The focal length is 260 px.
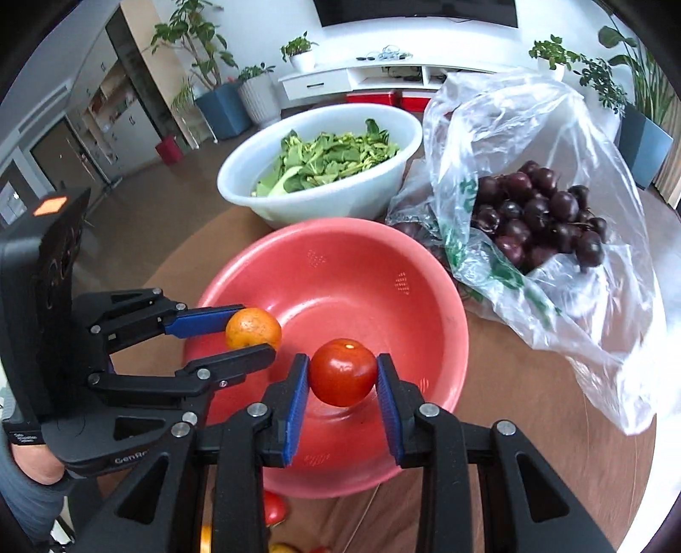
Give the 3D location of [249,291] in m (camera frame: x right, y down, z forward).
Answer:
(-0.078, -0.003, 0.212)

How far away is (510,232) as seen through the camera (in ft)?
0.590

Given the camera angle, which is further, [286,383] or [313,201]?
[313,201]

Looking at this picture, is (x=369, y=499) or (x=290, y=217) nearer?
(x=369, y=499)

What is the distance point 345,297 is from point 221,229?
9.02 inches

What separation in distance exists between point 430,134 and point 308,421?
0.781ft

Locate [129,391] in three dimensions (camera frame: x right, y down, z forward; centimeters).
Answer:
(-9.8, 4.5, 8.4)

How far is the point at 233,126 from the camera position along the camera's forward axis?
5.933ft

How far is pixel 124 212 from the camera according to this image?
6.290ft

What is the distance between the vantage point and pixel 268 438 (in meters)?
0.068

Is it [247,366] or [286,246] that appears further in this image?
[286,246]

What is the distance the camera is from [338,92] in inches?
55.19

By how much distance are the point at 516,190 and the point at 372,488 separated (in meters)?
0.274

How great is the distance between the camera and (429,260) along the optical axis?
0.534 feet

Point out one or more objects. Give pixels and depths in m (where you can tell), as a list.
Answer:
- clear plastic bag [596,298]
- tomato [343,371]: 0.105 m

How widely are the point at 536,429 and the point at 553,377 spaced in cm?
4.5

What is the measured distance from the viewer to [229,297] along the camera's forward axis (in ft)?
0.661

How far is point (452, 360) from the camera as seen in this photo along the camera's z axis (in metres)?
0.129
